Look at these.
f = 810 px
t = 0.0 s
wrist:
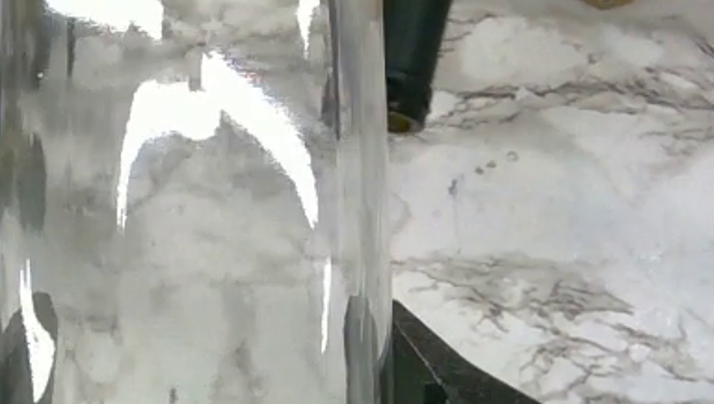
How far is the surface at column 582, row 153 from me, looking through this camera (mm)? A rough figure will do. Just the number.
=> 459
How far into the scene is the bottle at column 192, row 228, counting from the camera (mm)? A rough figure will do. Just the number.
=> 107
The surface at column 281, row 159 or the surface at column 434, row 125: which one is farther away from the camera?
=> surface at column 434, row 125
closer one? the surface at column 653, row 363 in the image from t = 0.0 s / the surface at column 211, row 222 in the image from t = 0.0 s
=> surface at column 211, row 222 in the image from t = 0.0 s
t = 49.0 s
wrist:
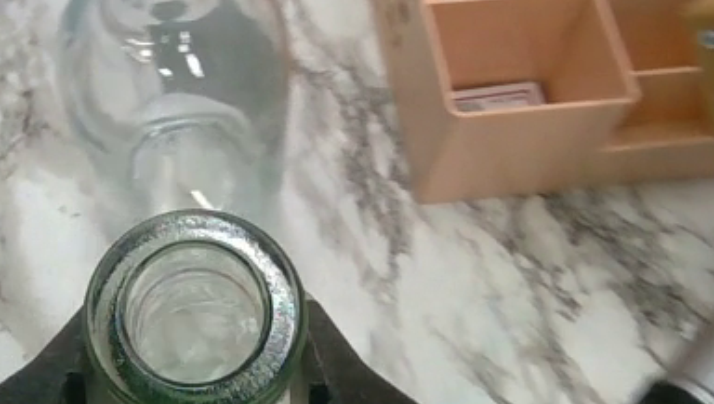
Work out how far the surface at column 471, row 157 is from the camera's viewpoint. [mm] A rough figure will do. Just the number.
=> 396
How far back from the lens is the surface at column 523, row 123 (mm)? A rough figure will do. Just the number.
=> 373
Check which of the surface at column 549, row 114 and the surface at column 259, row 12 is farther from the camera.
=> surface at column 549, row 114
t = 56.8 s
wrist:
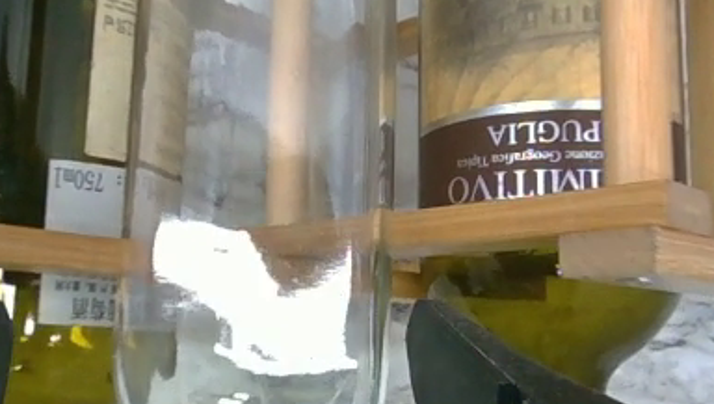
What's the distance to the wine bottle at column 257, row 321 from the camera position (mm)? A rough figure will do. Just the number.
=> 159
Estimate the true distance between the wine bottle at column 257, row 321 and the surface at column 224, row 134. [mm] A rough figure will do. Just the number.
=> 39
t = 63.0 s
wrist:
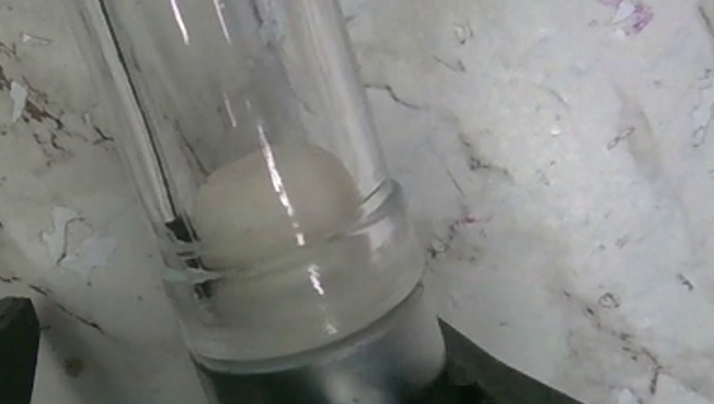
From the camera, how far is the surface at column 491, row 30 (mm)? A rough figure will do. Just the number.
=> 149
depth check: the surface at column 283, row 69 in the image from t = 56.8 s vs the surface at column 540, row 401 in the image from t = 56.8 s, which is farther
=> surface at column 283, row 69 in the image from t = 56.8 s
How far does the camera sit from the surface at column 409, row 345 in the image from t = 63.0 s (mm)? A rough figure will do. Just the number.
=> 107
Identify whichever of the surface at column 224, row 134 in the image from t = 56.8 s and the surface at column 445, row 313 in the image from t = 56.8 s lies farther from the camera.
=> surface at column 224, row 134 in the image from t = 56.8 s
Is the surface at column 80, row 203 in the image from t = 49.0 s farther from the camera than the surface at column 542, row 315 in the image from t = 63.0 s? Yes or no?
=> yes
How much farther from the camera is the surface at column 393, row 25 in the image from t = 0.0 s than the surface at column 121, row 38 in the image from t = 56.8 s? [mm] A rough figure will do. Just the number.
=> 90
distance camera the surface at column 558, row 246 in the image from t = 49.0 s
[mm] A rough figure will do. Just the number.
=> 437
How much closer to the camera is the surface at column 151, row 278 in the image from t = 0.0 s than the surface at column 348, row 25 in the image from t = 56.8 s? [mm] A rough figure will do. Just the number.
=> 65
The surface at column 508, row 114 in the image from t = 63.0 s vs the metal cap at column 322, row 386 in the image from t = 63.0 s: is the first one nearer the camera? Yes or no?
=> no
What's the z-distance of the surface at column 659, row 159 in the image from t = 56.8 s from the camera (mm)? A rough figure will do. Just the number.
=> 162
